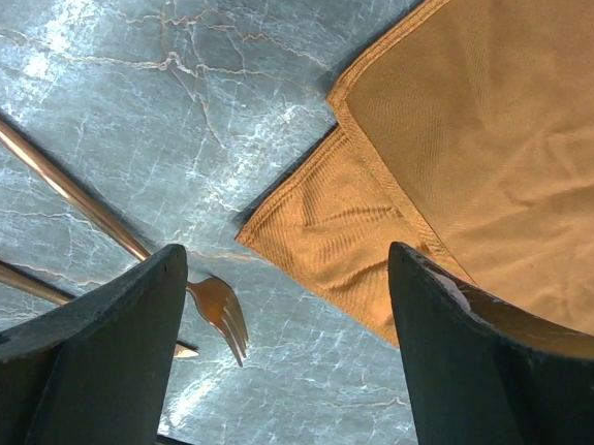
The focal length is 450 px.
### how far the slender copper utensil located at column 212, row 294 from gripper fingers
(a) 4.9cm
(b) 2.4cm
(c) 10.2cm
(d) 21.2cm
(c)

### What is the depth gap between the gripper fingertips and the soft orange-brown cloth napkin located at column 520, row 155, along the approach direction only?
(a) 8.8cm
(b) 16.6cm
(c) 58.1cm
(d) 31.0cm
(a)

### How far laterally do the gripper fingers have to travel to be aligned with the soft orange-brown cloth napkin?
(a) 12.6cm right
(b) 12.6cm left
(a)

